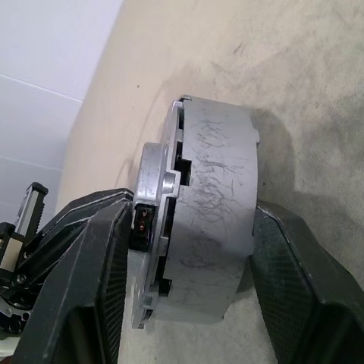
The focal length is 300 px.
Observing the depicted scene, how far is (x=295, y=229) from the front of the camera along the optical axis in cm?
8.1

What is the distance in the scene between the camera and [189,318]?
0.11 metres

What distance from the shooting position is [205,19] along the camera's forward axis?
189mm

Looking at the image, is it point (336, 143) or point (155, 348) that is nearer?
point (336, 143)

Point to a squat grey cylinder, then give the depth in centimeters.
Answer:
(213, 220), 9.0 centimeters

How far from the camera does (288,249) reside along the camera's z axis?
7.5cm

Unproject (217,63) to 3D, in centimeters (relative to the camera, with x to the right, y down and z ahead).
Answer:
(1.9, -6.5, 16.4)

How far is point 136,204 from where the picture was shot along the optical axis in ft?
0.33

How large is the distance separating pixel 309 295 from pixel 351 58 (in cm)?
7.4

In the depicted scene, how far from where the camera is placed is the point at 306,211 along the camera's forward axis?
0.10m

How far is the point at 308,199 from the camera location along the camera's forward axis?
0.313 ft

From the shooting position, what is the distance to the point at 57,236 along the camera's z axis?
14.4 centimetres

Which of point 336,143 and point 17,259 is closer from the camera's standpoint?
point 336,143

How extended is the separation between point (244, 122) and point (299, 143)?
0.066 feet

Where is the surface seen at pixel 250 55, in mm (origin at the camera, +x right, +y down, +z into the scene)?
(31, -58, 139)

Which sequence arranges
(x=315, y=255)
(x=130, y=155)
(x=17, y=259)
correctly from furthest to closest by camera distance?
(x=130, y=155)
(x=17, y=259)
(x=315, y=255)

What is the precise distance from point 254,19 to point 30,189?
0.554 feet

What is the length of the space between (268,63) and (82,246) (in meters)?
0.10
